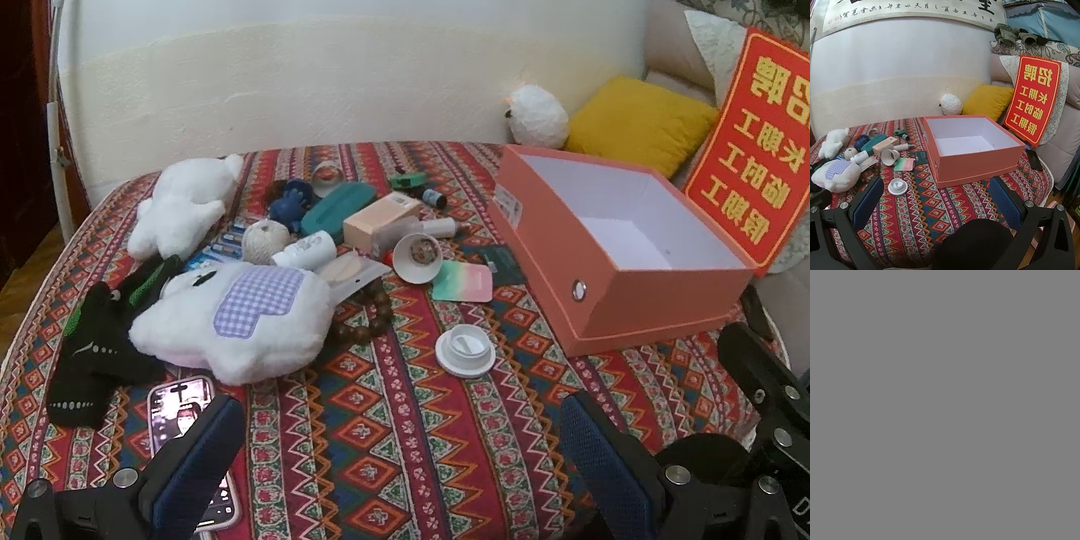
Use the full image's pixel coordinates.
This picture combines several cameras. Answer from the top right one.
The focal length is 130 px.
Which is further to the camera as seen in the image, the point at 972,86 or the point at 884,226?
the point at 972,86

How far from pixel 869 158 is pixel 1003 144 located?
1.959 feet

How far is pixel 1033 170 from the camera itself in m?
0.458

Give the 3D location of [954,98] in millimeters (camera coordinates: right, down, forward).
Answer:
(80, -297, 1007)

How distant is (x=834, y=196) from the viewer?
28.3cm

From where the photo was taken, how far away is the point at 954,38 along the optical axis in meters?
0.858

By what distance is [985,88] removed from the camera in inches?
39.23

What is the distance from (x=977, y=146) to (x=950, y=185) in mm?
300

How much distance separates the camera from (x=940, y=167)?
1.097 feet

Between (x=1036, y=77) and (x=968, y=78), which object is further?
(x=968, y=78)

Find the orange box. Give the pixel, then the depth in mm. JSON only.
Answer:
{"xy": [973, 160], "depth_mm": 353}

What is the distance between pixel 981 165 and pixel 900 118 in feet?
2.590

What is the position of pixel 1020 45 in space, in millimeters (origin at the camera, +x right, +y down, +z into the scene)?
(617, -725, 712)

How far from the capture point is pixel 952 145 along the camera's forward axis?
624mm

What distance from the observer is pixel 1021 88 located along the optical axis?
2.237 ft

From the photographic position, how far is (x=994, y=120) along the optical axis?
2.843 feet

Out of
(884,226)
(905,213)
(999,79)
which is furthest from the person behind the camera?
(999,79)

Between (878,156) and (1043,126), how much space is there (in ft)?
2.818
